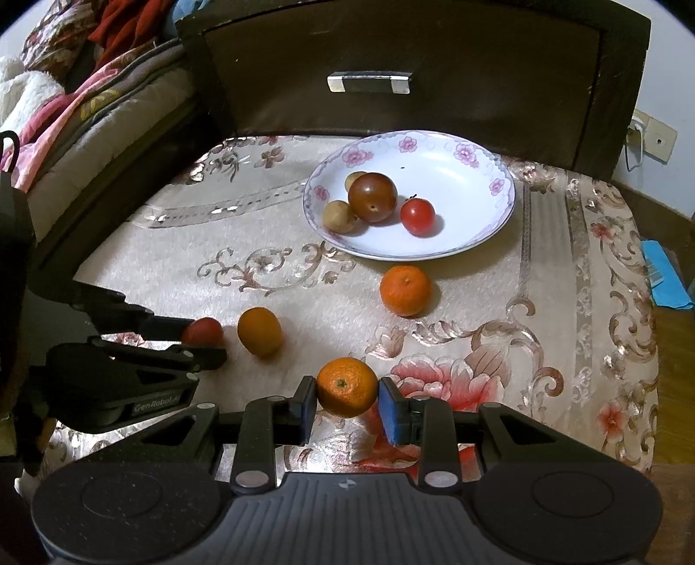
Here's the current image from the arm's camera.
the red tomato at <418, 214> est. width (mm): 28
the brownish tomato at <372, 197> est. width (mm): 39
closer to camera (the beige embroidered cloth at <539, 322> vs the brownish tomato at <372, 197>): beige embroidered cloth
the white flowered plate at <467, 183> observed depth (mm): 273
